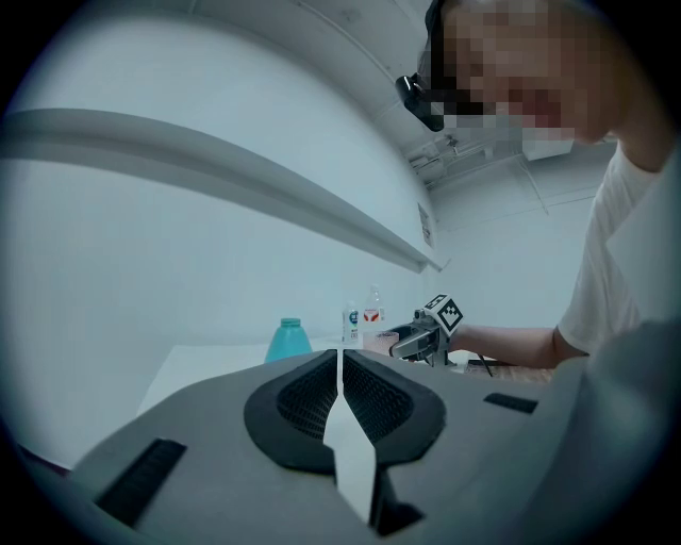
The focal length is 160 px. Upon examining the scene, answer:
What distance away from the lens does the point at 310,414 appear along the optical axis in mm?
76

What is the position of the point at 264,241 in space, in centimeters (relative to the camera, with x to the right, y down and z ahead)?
(-35.8, -14.7, 67.4)

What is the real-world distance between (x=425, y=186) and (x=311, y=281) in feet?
9.715

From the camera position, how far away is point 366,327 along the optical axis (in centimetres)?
52.0

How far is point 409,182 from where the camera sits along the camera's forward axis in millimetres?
1900

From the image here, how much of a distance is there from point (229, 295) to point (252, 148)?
60.8 cm

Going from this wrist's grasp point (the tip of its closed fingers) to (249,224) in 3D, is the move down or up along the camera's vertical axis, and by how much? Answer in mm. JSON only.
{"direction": "up", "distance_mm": 272}

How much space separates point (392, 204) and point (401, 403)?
1.505 m

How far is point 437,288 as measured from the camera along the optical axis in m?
2.270

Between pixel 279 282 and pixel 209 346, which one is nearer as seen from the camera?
pixel 209 346

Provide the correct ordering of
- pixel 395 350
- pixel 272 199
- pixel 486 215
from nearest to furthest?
1. pixel 395 350
2. pixel 272 199
3. pixel 486 215

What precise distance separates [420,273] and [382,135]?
1.827m

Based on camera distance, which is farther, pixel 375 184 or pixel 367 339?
pixel 375 184

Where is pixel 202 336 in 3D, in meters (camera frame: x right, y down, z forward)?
(-0.507, 0.228, 0.446)

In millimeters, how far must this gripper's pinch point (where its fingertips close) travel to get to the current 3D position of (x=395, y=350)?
216

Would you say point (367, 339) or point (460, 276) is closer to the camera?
point (367, 339)

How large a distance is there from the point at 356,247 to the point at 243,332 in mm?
859

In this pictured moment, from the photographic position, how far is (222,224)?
551mm

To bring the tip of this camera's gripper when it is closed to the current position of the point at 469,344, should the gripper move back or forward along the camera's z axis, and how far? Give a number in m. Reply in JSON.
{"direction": "forward", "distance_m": 0.194}

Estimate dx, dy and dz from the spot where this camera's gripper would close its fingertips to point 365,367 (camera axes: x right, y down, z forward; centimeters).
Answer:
(0.5, 0.2, -2.4)

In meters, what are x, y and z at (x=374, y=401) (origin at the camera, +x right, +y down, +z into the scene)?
(0.017, 0.073, 0.076)

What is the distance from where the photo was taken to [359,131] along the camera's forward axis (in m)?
1.206

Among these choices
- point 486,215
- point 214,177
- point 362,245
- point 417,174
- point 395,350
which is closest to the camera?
point 395,350

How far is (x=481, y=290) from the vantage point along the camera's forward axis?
1.937 m

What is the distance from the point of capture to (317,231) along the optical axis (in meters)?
0.895

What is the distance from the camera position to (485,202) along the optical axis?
203.4 centimetres

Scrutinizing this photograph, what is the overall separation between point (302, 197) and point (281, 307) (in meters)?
0.582
